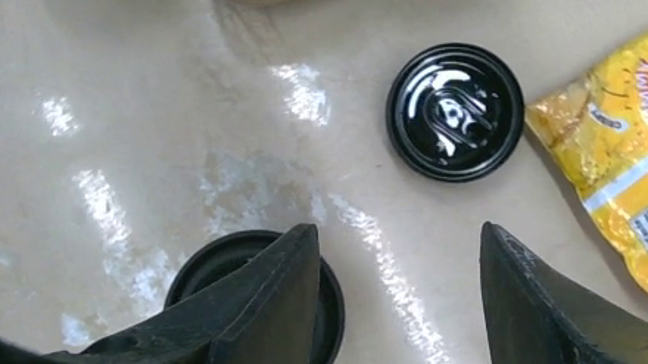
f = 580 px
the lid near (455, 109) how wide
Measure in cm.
9 centimetres
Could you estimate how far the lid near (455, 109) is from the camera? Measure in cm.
38 centimetres
